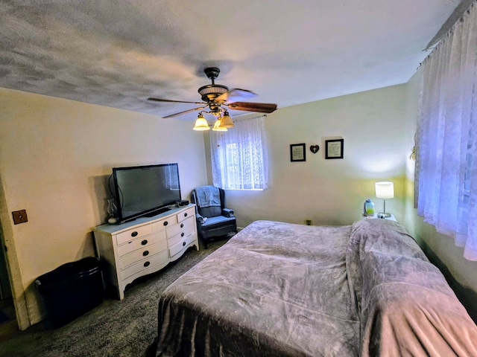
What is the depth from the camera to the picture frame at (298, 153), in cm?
350.6
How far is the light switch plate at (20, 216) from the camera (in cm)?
203.0
